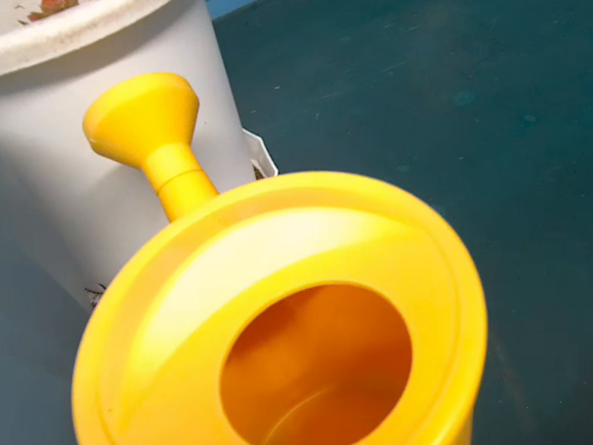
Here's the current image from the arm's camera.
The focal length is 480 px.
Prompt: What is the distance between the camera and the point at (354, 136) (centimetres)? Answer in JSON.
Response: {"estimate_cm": 34.9}

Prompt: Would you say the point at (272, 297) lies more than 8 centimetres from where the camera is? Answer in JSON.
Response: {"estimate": true}

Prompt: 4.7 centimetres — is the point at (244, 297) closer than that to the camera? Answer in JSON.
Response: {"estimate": false}

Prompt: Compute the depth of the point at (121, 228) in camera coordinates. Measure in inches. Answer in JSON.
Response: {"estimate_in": 10.0}

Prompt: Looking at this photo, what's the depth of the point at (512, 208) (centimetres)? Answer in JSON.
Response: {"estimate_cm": 27.0}

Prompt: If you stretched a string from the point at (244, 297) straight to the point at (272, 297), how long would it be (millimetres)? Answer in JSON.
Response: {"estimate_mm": 7}

